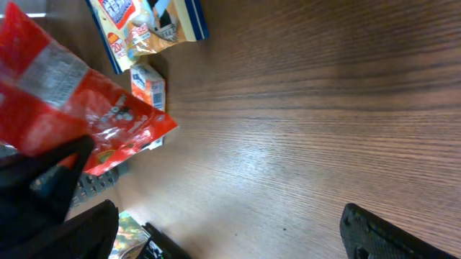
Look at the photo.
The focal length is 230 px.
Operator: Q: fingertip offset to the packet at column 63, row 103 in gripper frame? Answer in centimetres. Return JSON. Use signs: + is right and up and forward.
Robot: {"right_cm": -13, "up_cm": 1, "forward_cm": 11}
